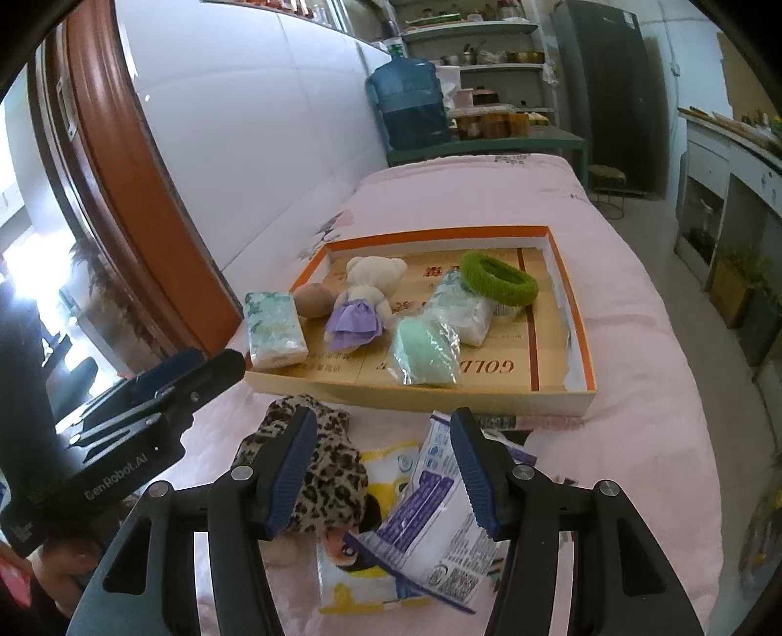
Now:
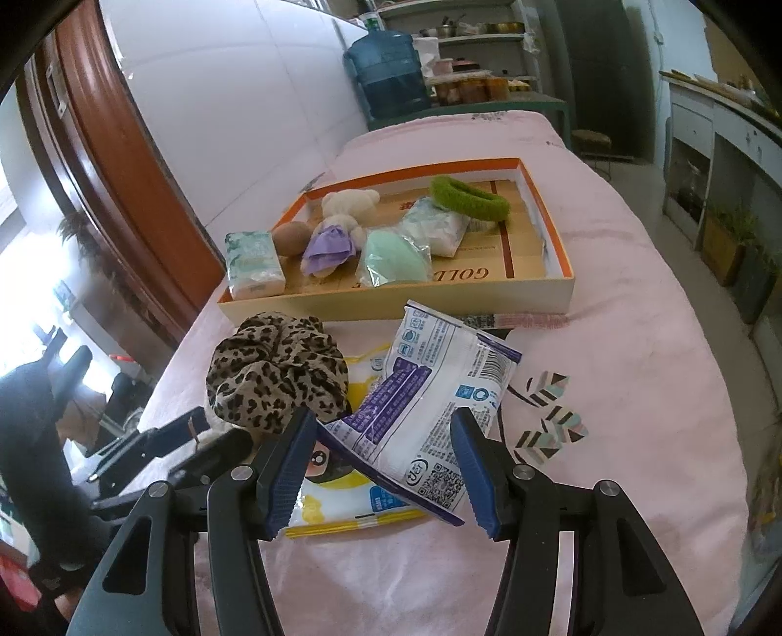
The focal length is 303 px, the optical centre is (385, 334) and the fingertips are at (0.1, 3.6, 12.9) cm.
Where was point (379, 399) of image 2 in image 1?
[407, 514]
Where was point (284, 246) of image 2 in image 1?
[305, 308]
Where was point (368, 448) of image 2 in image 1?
[396, 556]
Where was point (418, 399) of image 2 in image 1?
[441, 510]
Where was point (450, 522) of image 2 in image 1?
[463, 611]
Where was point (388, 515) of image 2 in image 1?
[411, 602]
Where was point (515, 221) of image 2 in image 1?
[541, 304]
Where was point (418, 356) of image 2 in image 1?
[442, 468]
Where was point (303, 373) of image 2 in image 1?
[327, 484]
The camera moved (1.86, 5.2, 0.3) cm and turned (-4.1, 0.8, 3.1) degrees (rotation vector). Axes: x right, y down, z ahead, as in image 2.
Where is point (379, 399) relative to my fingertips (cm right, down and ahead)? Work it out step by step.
Match in image 1: (407, 514)
Lens distortion: too large to triangulate
Depth ≈ 14.5 cm
Right of the camera = (x − centre x) × depth ÷ focal length = (379 − 385) × 14.5 ÷ 303 = -0.3 cm
Down from the camera = (y − centre y) × depth ÷ focal length = (399 − 334) × 14.5 ÷ 303 = 3.1 cm
From the fingertips = (right, down, depth) − fingertips = (-0.3, 3.1, 14.5) − (0.1, 3.6, 12.9) = (-0.4, -0.5, 1.6) cm
If I closed now, would that point be between the fingertips? no
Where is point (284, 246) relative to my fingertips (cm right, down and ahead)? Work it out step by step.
Match in image 1: (305, 308)
Lens distortion: too large to triangulate
Depth ≈ 30.7 cm
Right of the camera ≈ -11.1 cm
Down from the camera ≈ -9.6 cm
From the fingertips = (right, down, depth) − fingertips = (-11.1, -9.6, 30.7) − (0.1, 3.6, 12.9) = (-11.2, -13.2, 17.8) cm
If I closed now, would that point be between the fingertips? no
